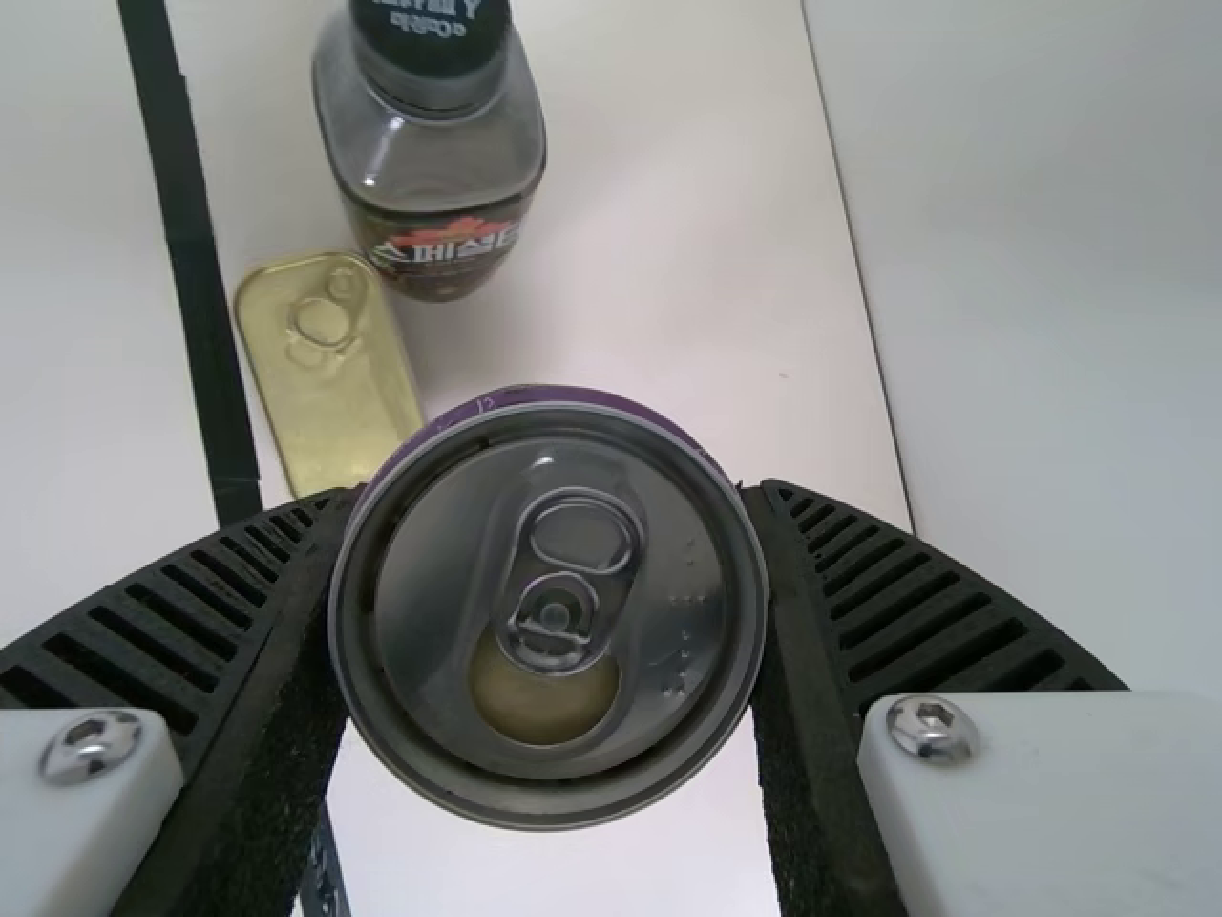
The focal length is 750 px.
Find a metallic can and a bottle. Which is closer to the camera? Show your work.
Metallic can: at (548, 587), depth: about 9.3 cm
Bottle: at (426, 100), depth: about 18.8 cm
Depths: 9.3 < 18.8
Closer to the camera: metallic can
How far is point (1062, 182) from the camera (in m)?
0.267
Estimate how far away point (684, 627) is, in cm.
9.5
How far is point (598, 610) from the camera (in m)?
0.094
